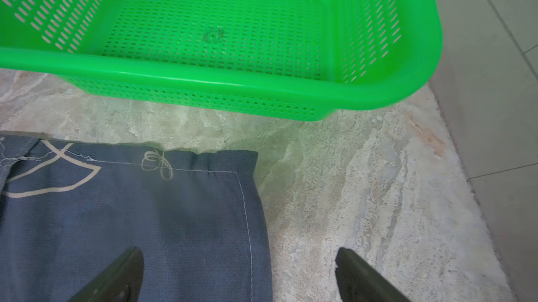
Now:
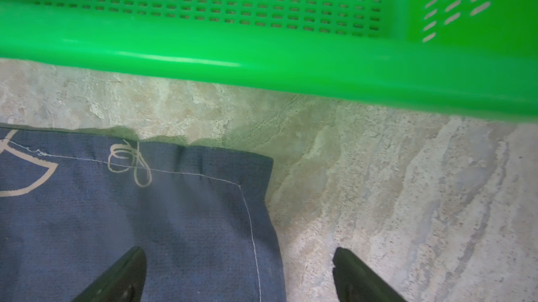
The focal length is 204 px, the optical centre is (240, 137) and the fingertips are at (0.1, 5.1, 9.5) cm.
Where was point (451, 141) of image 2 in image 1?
[372, 150]
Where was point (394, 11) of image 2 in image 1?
[328, 76]
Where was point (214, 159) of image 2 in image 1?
[219, 158]
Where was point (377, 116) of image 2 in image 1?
[324, 135]
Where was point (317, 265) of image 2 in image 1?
[292, 237]
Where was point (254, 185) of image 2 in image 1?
[246, 169]
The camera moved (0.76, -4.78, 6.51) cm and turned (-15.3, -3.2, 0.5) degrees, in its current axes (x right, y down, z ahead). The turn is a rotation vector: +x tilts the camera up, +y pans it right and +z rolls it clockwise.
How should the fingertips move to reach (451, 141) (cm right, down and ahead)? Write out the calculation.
In image 1: (372, 150)
Lens distortion: small
With the camera's turn undone = (372, 150) rotated by (15.3, 3.2, -0.5) degrees = (392, 93)
Disparity in x = 392 − 451 = -59 px
Pixels from centre = 392 − 240 = 152 px
Depth = (focal length × move right − pixels from centre × move ahead) ÷ disparity = (204 × 0.76 − 152 × 6.51) ÷ (-59) = (155.04 − 989.52) ÷ (-59) = -834.48 ÷ (-59) = 14.1 cm
Right of the camera = (x − centre x) × depth ÷ focal length = (451 − 240) × 14.1 ÷ 204 = 14.6 cm
Down from the camera = (y − centre y) × depth ÷ focal length = (141 − 137) × 14.1 ÷ 204 = 0.3 cm
From the fingertips = (right, down, depth) − fingertips = (14.6, 0.3, 14.1) − (0.1, 5.1, 9.5) = (14.5, -4.8, 4.6) cm
Between the fingers? no
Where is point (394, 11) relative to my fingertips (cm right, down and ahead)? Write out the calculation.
In image 1: (328, 76)
Lens distortion: small
With the camera's turn undone = (328, 76) rotated by (15.3, 3.2, -0.5) degrees = (354, 6)
Disparity in x = 354 − 394 = -40 px
Pixels from centre = 354 − 240 = 114 px
Depth = (focal length × move right − pixels from centre × move ahead) ÷ disparity = (204 × 0.76 − 114 × 6.51) ÷ (-40) = (155.04 − 742.14) ÷ (-40) = -587.1 ÷ (-40) = 14.7 cm
Right of the camera ≈ 11.1 cm
Down from the camera ≈ -8.5 cm
From the fingertips = (right, down, depth) − fingertips = (11.1, -8.5, 14.7) − (0.1, 5.1, 9.5) = (11.0, -13.6, 5.2) cm
Between the fingers? no
